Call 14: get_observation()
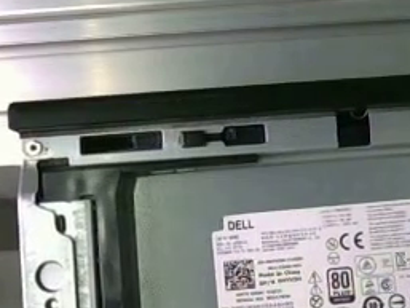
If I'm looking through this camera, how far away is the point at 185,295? 21 centimetres
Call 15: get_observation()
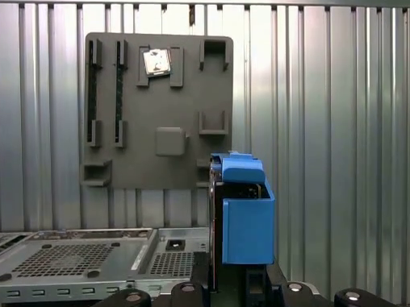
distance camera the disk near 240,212 12 centimetres
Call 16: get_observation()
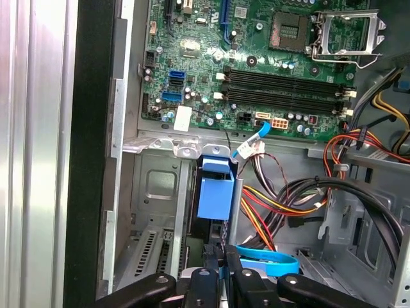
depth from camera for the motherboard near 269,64 29 centimetres
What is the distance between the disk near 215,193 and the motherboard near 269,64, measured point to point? 19 centimetres
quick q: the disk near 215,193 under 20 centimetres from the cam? Yes
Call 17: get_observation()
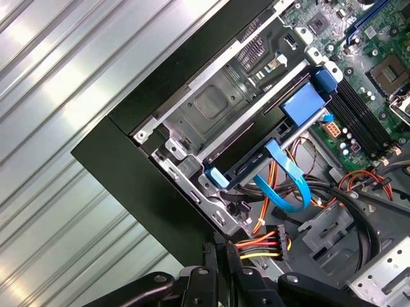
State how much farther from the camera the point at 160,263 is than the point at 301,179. 18 centimetres
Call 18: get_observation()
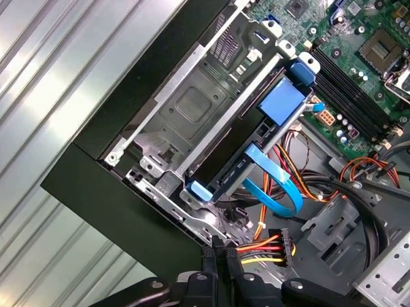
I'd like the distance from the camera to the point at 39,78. 32 centimetres
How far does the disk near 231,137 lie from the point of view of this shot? 19 centimetres
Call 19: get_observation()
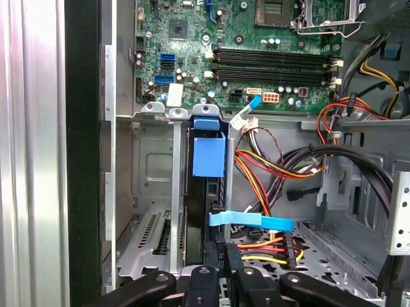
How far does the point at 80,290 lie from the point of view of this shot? 16 centimetres
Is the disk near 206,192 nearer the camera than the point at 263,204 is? Yes
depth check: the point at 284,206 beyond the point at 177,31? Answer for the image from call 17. No
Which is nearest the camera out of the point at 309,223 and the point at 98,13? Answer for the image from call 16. The point at 98,13
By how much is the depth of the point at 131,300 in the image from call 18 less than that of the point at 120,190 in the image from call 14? 12 centimetres
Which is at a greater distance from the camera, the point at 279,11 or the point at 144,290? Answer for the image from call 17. The point at 279,11
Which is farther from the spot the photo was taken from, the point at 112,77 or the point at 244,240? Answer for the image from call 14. The point at 112,77
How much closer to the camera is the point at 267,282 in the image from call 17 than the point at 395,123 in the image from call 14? 10 centimetres
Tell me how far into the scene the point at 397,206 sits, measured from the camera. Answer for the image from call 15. 47 centimetres
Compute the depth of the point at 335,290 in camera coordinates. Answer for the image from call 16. 10 centimetres
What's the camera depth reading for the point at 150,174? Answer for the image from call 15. 46 centimetres
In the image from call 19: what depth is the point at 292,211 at 34 centimetres
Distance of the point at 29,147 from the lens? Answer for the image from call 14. 21 centimetres
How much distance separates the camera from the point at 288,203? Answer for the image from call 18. 35 centimetres
